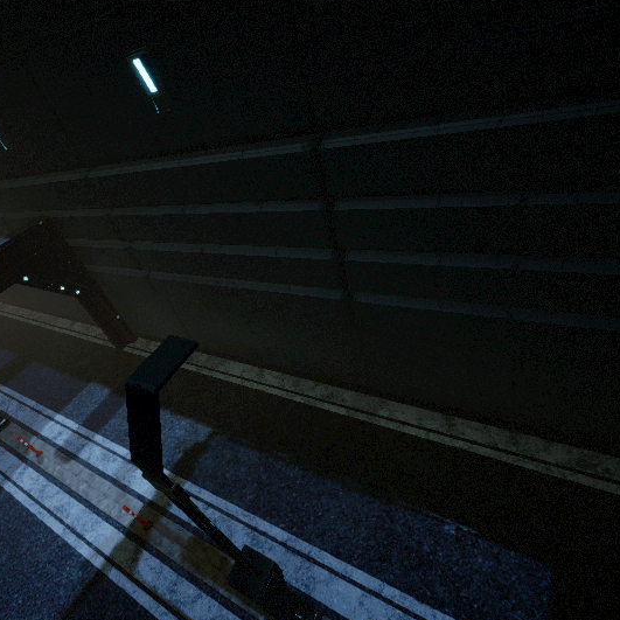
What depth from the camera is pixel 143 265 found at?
973cm

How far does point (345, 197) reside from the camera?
602cm

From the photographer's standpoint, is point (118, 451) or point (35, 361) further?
point (35, 361)

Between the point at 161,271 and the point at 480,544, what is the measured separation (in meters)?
8.89

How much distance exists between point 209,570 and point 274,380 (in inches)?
181

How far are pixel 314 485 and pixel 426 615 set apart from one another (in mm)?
2788

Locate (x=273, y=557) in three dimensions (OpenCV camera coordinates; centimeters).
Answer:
(-68, 460, 679)

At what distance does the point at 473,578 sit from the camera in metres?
5.98

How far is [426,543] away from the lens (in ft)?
21.2

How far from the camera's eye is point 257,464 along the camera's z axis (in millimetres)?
8330

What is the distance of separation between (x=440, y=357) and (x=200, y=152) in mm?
5994

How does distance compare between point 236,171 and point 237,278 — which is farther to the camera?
point 237,278

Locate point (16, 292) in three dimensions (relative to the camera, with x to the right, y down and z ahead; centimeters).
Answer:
(-1401, -83, 1698)

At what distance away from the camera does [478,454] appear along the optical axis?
24.5 ft

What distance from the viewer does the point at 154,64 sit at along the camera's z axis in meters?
5.91

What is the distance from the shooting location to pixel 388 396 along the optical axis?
29.4ft

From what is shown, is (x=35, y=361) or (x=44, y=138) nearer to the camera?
(x=44, y=138)

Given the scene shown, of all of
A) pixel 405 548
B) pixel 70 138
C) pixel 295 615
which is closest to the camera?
pixel 295 615

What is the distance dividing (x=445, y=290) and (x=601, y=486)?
14.4ft

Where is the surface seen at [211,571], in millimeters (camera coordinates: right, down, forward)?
(-1857, 4930, 6798)

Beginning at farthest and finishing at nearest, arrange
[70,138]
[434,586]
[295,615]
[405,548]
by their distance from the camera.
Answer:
[70,138] → [405,548] → [434,586] → [295,615]

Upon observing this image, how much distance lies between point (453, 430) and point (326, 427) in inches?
107

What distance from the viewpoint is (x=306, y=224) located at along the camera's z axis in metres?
6.43
